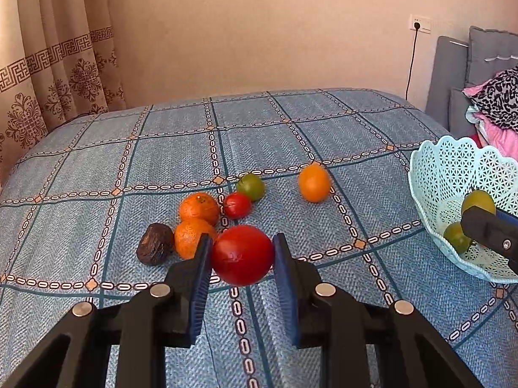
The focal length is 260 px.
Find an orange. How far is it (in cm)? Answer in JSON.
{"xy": [312, 180], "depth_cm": 26.4}
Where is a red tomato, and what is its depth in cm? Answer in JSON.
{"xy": [242, 257], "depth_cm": 10.8}
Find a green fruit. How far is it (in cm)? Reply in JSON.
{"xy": [251, 186], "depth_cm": 27.0}
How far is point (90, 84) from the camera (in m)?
0.686
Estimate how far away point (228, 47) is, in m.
1.036
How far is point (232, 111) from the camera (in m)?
0.469
